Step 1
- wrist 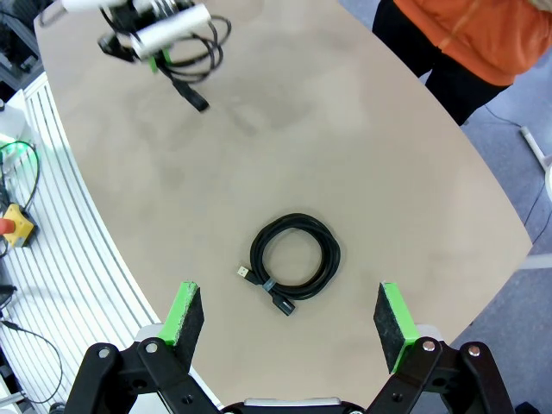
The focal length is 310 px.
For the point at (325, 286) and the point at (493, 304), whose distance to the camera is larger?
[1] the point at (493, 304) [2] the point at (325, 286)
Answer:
1
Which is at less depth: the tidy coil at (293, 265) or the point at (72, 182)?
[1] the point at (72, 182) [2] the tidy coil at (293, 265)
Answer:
2
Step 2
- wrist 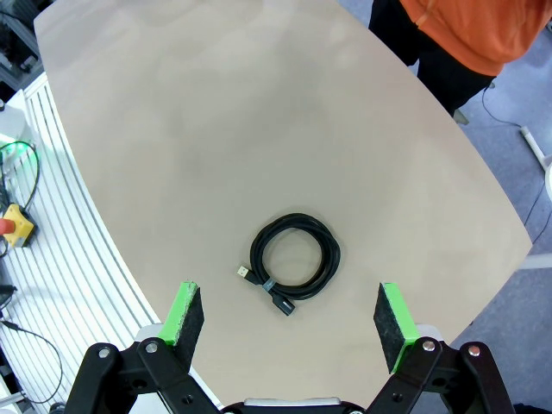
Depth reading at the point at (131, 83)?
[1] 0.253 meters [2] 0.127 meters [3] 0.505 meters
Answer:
3
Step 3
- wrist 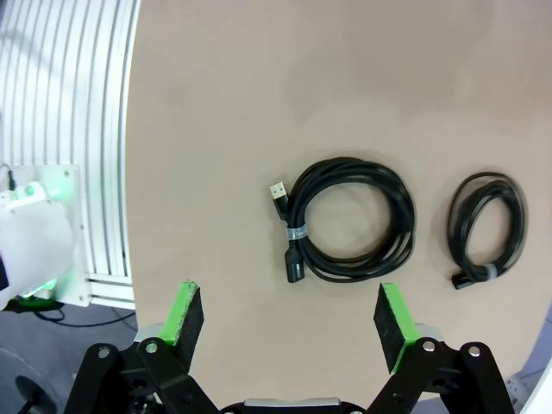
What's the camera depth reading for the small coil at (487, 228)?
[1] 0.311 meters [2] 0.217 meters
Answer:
1
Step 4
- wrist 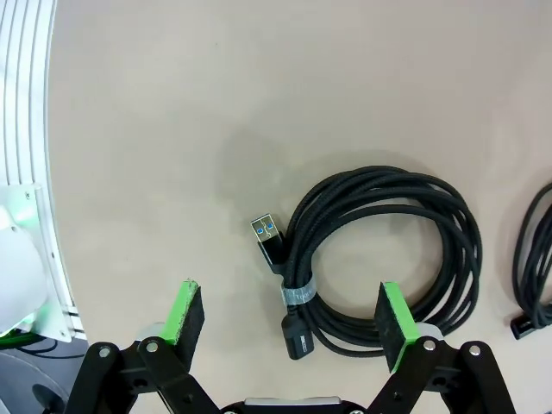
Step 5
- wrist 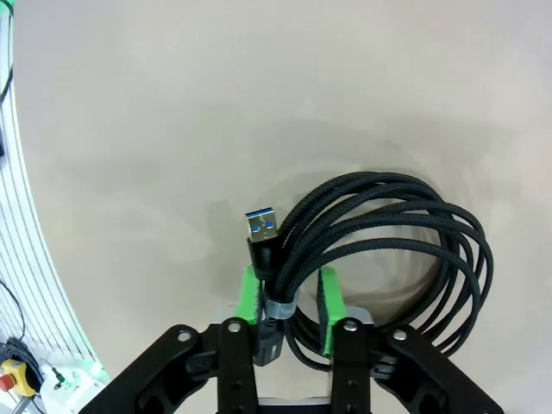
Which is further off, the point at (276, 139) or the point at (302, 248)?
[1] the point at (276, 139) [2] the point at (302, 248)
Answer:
1
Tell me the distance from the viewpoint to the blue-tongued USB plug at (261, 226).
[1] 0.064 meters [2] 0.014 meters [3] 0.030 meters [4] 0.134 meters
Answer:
4
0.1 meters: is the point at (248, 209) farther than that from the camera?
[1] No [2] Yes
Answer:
2
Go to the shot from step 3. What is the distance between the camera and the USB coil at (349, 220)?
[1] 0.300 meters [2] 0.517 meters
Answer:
1
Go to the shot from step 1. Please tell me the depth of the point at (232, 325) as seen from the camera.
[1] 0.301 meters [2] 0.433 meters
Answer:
2
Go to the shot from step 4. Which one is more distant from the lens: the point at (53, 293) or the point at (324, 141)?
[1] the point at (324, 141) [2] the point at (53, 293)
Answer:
2
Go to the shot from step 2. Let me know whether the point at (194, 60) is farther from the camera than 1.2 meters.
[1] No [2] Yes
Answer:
1
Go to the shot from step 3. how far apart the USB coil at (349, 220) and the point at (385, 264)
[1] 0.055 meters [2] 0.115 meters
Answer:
1
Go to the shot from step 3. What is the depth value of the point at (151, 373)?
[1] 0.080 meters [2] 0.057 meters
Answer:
1
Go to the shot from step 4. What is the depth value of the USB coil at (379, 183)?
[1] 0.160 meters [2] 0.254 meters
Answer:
1
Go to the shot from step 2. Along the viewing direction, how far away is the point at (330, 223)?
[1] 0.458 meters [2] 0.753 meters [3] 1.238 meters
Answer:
1
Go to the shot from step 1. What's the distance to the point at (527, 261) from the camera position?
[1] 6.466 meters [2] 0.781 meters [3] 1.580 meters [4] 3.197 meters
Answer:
2
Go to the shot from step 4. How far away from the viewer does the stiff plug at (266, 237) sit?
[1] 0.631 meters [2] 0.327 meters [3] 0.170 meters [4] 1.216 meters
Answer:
3
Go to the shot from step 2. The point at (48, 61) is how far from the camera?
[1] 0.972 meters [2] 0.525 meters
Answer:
2
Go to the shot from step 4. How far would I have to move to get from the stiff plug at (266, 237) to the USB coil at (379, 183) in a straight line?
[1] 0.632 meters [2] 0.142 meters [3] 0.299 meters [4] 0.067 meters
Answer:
4
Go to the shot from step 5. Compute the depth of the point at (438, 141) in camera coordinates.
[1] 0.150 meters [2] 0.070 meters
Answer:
1
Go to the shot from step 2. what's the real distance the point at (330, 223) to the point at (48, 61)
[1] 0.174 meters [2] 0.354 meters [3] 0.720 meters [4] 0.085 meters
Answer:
3
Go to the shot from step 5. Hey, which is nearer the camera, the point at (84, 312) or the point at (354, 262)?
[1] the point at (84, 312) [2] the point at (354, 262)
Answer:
2
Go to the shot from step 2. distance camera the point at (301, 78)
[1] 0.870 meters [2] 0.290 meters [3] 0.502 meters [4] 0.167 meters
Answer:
3
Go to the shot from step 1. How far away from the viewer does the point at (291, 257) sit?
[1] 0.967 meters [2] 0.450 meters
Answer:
2
